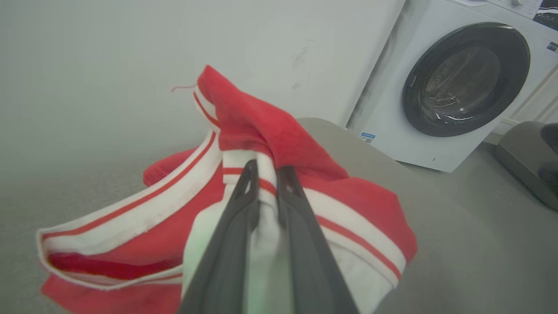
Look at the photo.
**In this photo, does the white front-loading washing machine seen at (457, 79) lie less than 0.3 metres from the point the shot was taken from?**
no

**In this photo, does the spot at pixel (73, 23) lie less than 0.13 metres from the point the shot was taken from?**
no

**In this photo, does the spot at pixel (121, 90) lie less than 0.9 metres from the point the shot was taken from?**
yes

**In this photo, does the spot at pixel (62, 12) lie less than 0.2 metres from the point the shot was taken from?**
no

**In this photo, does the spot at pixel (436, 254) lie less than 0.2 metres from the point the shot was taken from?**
no

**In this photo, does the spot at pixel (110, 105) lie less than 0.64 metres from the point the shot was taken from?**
yes

